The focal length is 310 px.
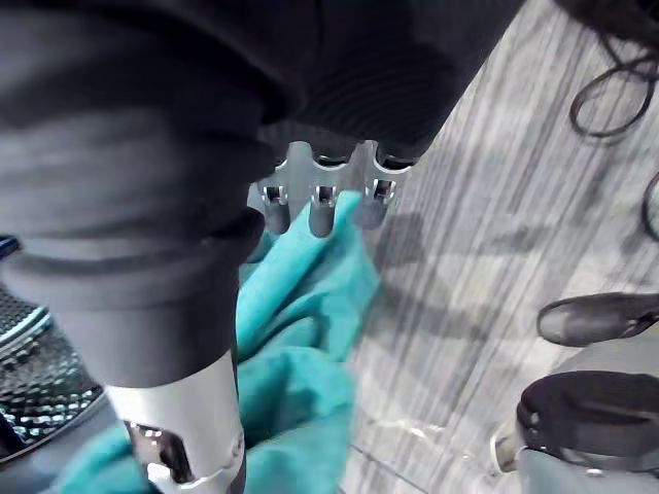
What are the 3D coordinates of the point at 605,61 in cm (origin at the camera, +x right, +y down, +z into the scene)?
(31.5, -22.0, 33.7)

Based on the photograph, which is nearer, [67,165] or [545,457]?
[67,165]

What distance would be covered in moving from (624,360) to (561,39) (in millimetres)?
355

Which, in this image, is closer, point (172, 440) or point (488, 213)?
point (172, 440)

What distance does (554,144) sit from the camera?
384 mm

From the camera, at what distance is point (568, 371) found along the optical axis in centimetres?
22.3

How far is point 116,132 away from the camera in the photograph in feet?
0.119

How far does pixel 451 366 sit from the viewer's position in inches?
21.43

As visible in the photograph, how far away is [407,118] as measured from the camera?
6.8cm

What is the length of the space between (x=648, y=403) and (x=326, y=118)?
0.241 metres

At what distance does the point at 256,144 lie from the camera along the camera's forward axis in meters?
0.051

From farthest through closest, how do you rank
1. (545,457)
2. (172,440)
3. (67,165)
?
1. (545,457)
2. (172,440)
3. (67,165)

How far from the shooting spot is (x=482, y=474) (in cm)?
57.3

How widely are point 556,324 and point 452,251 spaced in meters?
0.169

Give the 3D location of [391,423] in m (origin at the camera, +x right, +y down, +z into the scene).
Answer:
(0.150, 0.343, 0.657)

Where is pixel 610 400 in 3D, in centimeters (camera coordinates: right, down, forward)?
(17.1, 8.3, 18.2)

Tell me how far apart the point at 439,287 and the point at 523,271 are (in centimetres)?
12.1

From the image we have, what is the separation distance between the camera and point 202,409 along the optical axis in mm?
63

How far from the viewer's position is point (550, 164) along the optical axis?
0.392 m

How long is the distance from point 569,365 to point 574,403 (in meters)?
0.067

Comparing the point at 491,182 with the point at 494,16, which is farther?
the point at 491,182

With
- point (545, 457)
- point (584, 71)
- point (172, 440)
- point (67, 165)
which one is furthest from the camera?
point (584, 71)

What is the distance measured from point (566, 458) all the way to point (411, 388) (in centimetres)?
44.0
